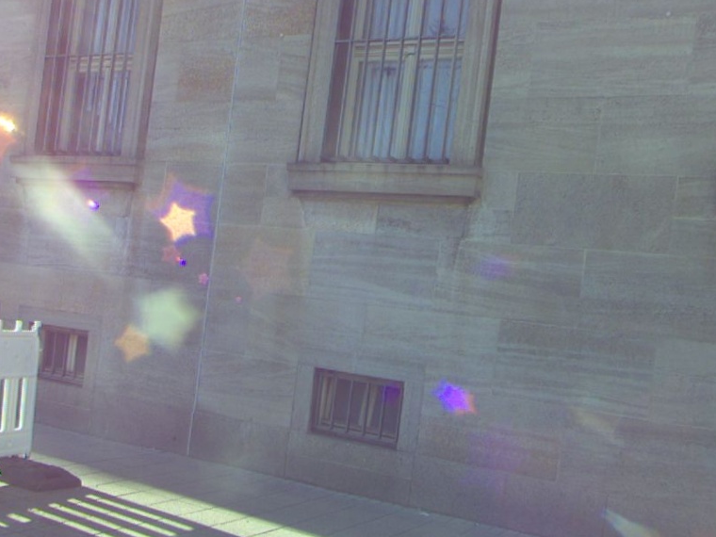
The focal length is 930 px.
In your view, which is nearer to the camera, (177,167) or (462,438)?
(462,438)

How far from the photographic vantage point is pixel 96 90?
374 inches

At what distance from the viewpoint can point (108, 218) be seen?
890 centimetres

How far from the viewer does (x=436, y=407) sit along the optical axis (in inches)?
285

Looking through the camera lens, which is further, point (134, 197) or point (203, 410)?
point (134, 197)

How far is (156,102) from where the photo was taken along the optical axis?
8.76 metres

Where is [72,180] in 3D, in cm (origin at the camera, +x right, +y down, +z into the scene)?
(-284, -84, 903)

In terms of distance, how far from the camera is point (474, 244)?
23.8ft

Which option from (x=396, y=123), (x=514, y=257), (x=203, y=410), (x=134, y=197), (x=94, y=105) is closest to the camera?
(x=514, y=257)

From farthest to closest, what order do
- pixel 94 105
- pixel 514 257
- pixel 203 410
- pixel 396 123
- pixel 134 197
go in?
pixel 94 105, pixel 134 197, pixel 203 410, pixel 396 123, pixel 514 257

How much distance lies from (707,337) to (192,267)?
433cm

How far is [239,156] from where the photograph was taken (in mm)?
8320

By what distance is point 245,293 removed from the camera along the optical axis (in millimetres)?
8120

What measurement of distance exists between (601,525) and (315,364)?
2.56 meters

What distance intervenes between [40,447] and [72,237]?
2.19 m

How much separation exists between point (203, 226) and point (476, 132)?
8.61 feet

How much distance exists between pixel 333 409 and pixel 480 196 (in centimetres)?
212

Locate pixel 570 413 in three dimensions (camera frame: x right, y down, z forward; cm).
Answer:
(151, 101, 682)

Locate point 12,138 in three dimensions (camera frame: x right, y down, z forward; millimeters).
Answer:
(-3644, -1315, 9585)

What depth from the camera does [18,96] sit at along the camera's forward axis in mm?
9589

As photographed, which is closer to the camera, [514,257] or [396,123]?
[514,257]

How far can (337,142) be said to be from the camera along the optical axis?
8105mm

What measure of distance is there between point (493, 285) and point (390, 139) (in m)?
1.64
